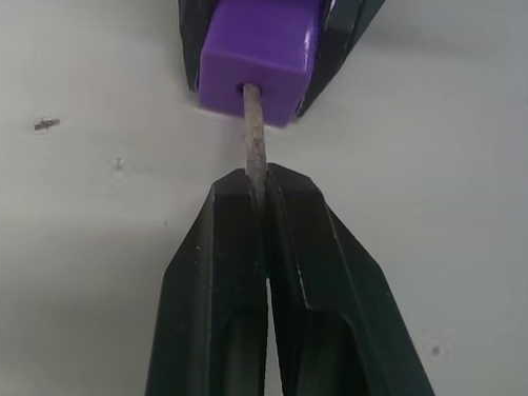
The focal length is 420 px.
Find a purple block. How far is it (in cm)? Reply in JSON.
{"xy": [260, 43], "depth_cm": 10.7}
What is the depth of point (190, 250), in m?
0.070
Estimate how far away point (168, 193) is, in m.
0.114
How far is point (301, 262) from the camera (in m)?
0.063
